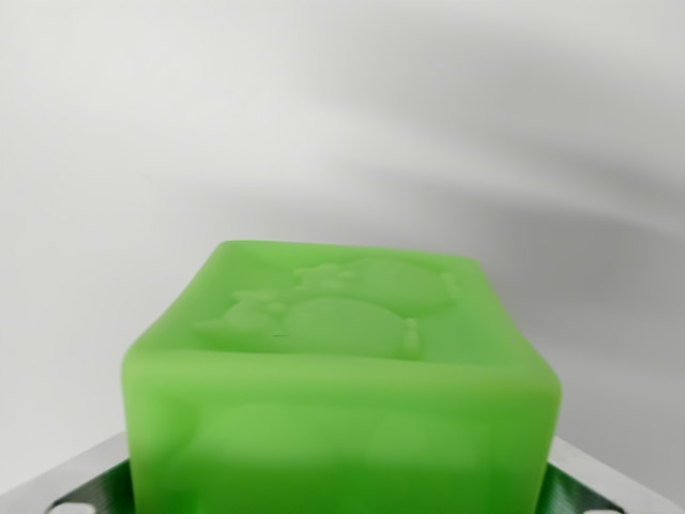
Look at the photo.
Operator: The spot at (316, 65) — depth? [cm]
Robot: around 24.0 cm
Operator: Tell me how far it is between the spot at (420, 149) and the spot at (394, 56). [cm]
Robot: around 4.2 cm
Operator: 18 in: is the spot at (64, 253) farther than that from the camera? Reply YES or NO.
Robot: NO
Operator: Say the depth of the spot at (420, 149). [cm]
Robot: around 24.9 cm
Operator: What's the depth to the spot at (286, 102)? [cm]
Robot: around 24.4 cm
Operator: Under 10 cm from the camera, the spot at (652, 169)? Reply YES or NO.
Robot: NO
